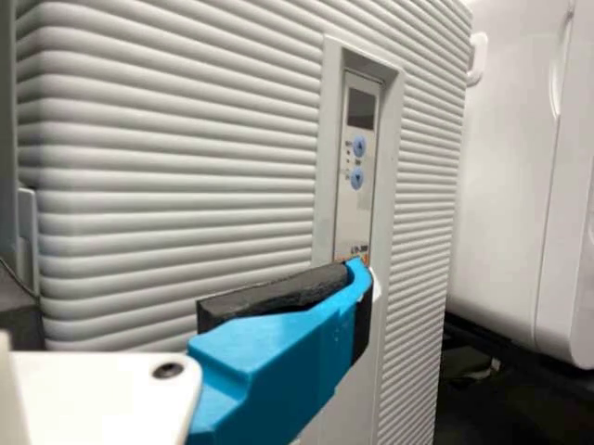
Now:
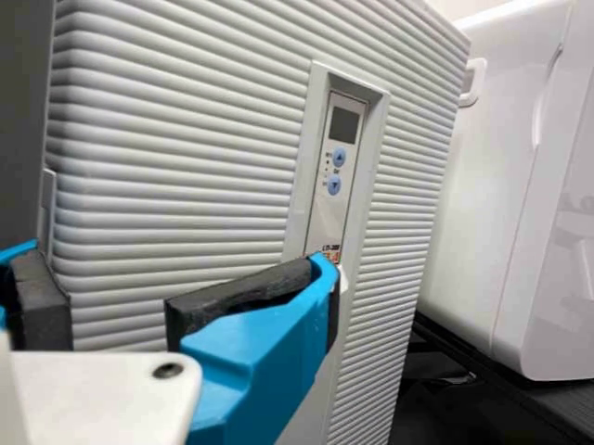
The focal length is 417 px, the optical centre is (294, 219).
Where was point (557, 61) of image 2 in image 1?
[569, 25]
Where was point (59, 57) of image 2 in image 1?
[26, 44]
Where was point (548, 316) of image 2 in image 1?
[592, 299]
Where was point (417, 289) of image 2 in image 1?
[445, 285]
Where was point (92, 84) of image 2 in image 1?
[71, 71]
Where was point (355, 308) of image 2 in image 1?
[391, 313]
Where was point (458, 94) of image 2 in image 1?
[465, 71]
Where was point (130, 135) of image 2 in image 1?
[124, 133]
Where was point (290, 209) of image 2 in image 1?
[314, 208]
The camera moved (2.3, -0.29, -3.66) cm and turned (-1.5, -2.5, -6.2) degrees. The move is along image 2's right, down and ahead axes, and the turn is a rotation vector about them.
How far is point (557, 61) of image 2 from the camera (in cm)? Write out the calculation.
Match in image 1: (569, 25)
Lens distortion: small
With the camera's turn undone = (569, 25) rotated by (1.5, 2.5, 6.2) degrees = (621, 38)
Parallax in x = 621 - 557 = 64 px
Pixels from centre = 621 - 294 = 327 px
Depth = (focal length * move right - pixels from centre * move ahead) / parallax = (417 * 2.3 - 327 * (-3.66)) / 64 = (959.1 - (-1196.82)) / 64 = 2155.92 / 64 = 33.7 cm
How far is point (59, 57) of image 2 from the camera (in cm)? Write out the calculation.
Match in image 1: (26, 44)
Lens distortion: small
With the camera's turn undone = (26, 44) rotated by (1.5, 2.5, 6.2) degrees = (68, 9)
Parallax in y = 9 - 57 = -48 px
Pixels from centre = 9 - 219 = -210 px
Depth = (focal length * move down - pixels from centre * move ahead) / parallax = (417 * (-0.29) - (-210) * (-3.66)) / (-48) = (-120.93 - 768.6) / (-48) = -889.53 / (-48) = 18.5 cm
